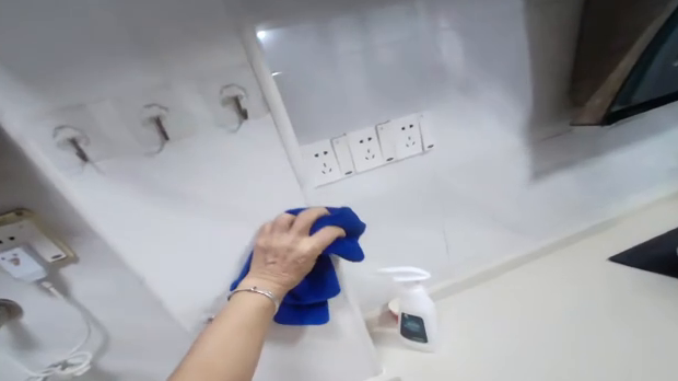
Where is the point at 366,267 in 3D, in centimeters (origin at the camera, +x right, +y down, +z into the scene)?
(5.9, 21.1, 74.3)

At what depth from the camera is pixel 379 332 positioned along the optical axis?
0.777 metres

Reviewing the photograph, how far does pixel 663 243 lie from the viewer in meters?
0.960

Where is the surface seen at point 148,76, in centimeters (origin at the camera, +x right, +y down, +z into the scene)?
(-17.1, -13.1, 34.3)

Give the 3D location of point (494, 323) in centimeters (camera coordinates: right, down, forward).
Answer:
(32.0, 35.5, 70.7)

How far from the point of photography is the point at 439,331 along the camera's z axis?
0.676 meters

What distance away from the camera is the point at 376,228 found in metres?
0.734

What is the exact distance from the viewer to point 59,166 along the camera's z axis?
319mm

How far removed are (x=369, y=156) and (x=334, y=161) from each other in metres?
0.069

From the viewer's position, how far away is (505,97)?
78.9 cm

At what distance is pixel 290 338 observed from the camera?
1.636 feet

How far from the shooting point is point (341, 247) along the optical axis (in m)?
0.447

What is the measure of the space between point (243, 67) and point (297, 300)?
341 millimetres

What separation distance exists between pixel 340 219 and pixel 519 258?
68.3 cm

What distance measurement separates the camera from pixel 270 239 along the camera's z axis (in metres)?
0.396

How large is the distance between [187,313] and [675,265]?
1.154 meters
